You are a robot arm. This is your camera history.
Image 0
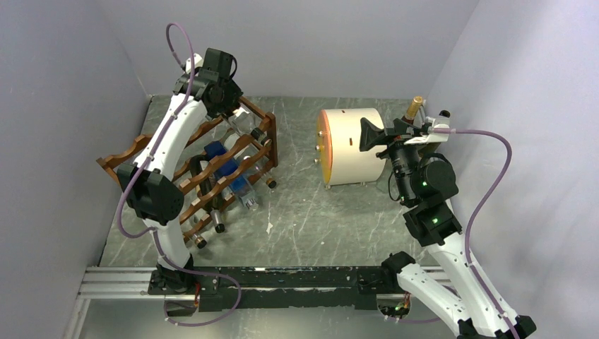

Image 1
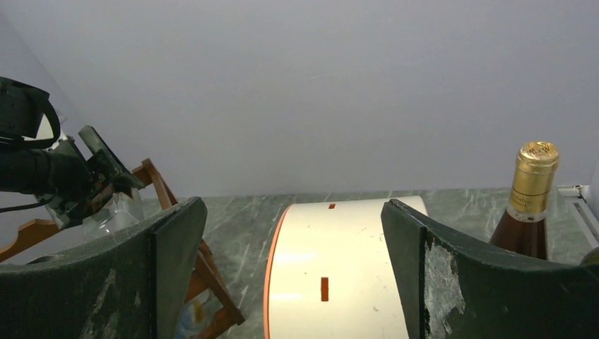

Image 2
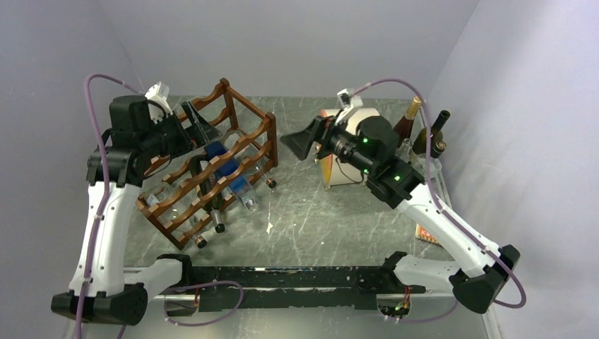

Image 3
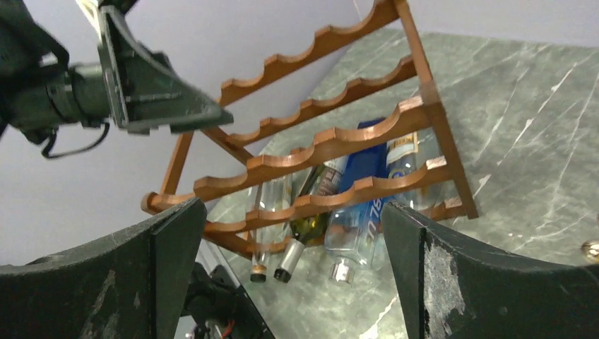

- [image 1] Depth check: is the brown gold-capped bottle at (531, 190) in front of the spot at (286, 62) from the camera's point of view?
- Yes
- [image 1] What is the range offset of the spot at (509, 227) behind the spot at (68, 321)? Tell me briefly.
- 0.236 metres, approximately.
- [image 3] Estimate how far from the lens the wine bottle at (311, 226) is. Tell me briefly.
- Looks like 0.533 metres.
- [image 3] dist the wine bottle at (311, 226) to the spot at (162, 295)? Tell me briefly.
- Just about 0.435 metres.
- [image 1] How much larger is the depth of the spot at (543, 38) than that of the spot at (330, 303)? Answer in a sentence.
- The spot at (543, 38) is farther by 0.194 metres.
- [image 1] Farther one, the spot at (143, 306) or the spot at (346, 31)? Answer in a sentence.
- The spot at (346, 31) lies farther out.
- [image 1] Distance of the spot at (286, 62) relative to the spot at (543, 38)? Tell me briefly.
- About 0.436 metres.
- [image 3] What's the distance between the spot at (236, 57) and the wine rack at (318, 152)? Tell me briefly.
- approx 0.475 metres
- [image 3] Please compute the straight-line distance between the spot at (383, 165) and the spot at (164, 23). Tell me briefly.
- About 0.508 metres, straight-line.
